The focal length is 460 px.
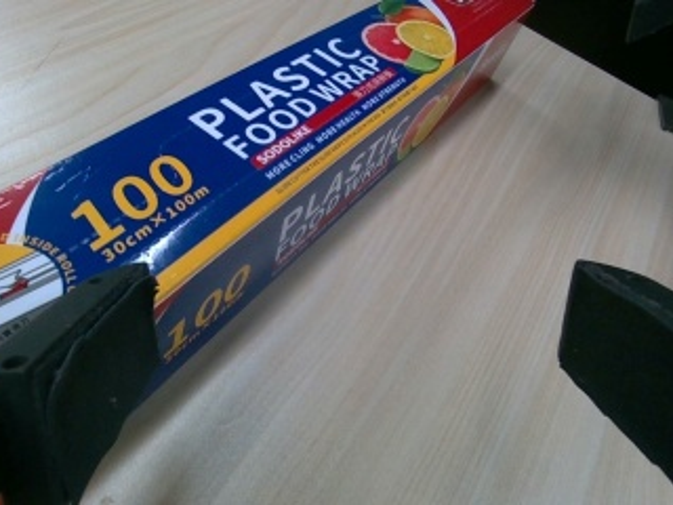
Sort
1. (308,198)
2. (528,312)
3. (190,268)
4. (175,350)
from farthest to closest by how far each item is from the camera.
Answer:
(528,312) > (308,198) > (175,350) > (190,268)

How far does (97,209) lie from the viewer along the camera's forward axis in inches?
4.77

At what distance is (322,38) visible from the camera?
19.2 cm

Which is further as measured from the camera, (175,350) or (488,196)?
(488,196)

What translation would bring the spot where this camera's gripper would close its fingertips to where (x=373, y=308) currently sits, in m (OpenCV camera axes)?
(0.011, 0.015, 0.074)

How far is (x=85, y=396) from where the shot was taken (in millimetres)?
65

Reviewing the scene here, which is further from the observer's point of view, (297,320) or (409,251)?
(409,251)

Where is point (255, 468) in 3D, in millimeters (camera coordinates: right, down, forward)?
(-26, 68, 142)

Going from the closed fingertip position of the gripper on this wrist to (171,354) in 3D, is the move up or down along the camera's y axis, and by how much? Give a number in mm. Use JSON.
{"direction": "down", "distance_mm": 23}

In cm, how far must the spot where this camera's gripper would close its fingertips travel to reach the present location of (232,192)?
4.9

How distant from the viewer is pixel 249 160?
14.5 cm

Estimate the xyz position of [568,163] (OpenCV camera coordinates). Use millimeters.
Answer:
(140, -54, 282)

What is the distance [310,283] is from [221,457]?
73 millimetres

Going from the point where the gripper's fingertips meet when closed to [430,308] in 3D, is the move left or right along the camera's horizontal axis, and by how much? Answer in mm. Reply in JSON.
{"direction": "right", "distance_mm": 35}

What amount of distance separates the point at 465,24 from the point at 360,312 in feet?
0.52

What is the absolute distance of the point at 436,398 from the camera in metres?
0.17

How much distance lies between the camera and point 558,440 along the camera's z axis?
17.7 centimetres

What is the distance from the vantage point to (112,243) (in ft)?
0.37

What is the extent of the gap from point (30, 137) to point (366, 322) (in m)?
0.16

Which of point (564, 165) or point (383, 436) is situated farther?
point (564, 165)

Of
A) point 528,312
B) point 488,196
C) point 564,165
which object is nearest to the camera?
point 528,312

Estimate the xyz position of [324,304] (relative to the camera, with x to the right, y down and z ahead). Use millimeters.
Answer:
(-5, 21, 182)

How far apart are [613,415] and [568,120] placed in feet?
0.91

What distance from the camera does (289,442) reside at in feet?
0.49

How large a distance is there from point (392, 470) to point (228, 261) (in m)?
0.09

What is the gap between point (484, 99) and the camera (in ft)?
0.98

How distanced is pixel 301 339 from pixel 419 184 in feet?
0.36
